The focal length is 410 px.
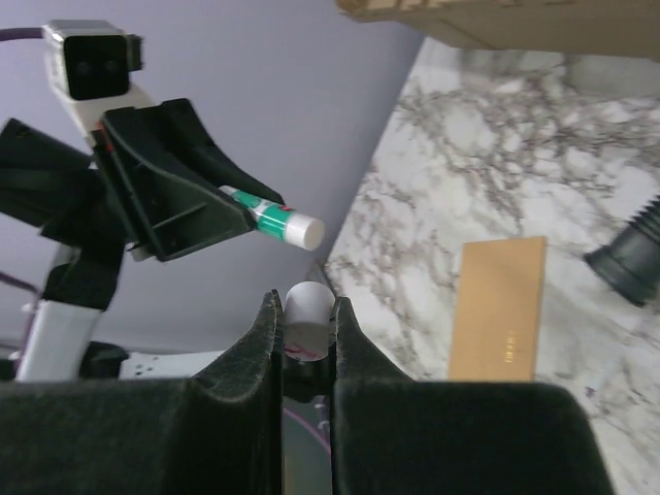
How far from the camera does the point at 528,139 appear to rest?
1.421 ft

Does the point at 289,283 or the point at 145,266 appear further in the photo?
the point at 289,283

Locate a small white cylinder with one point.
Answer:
[308, 301]

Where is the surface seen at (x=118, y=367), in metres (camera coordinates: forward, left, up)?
(0.537, 0.289, -0.157)

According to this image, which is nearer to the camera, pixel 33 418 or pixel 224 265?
pixel 33 418

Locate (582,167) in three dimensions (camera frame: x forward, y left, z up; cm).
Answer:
(37.2, -23.2, 7.7)

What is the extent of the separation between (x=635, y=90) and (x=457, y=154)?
0.699ft

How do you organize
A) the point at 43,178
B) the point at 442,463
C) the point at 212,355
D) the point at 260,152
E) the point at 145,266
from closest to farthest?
the point at 442,463 → the point at 43,178 → the point at 212,355 → the point at 260,152 → the point at 145,266

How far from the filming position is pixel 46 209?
0.306 m

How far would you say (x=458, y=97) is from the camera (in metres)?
0.553

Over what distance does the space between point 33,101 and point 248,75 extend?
31.2 cm

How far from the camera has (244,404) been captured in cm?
5.1

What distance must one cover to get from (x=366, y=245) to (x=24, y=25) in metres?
0.578

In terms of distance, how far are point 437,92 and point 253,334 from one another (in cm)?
58.3

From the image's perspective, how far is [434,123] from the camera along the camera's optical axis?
0.590 m

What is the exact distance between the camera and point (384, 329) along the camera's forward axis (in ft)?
1.976

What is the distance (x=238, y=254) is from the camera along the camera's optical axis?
0.825 metres

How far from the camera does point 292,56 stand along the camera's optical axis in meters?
0.660
